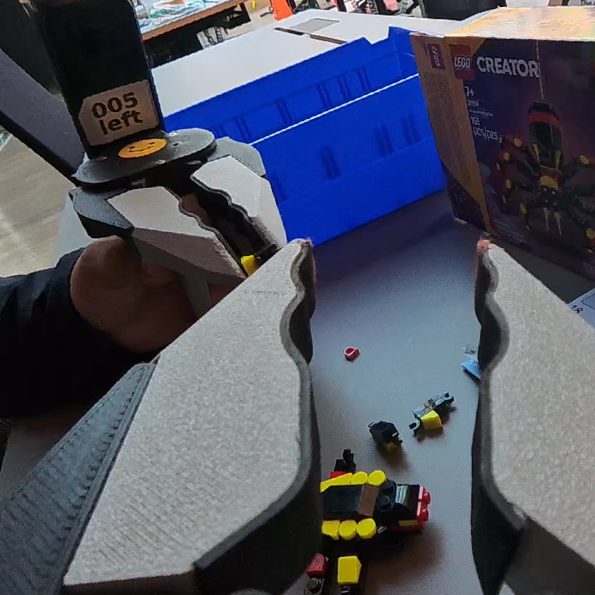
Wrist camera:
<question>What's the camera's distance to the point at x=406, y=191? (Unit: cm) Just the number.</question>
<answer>47.5</answer>
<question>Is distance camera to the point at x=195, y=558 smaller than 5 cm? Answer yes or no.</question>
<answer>No</answer>
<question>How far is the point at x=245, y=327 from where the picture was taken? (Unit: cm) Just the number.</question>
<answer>10.5</answer>
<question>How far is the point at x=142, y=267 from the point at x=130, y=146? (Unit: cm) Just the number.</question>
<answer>6.7</answer>
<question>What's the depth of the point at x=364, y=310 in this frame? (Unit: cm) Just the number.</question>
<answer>38.6</answer>
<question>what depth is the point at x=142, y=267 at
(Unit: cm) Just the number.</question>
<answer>33.6</answer>
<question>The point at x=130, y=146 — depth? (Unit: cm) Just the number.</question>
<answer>33.8</answer>
